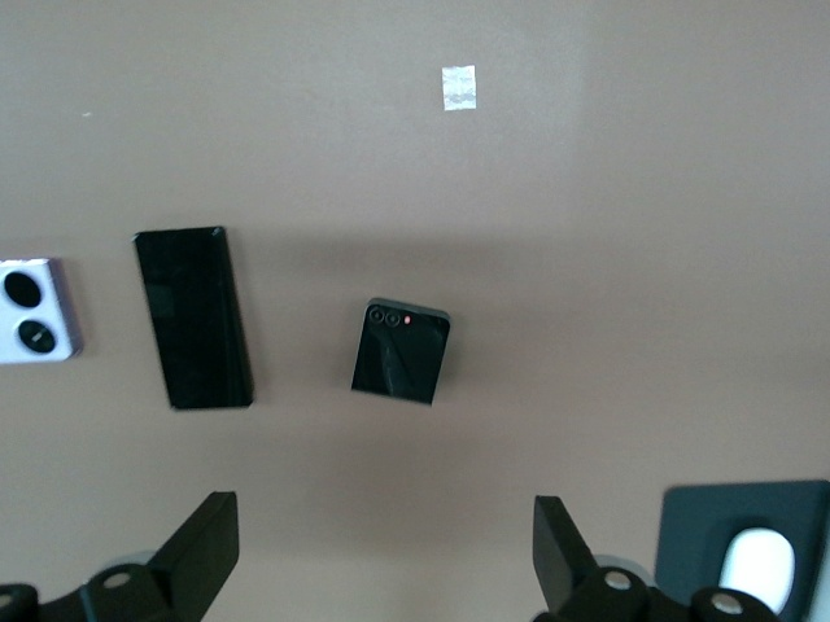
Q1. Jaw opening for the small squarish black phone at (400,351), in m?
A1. 0.070 m

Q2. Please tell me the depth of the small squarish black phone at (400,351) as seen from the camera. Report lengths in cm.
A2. 42.2 cm

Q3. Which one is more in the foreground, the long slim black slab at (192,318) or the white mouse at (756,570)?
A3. The long slim black slab

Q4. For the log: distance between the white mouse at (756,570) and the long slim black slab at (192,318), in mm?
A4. 581 mm

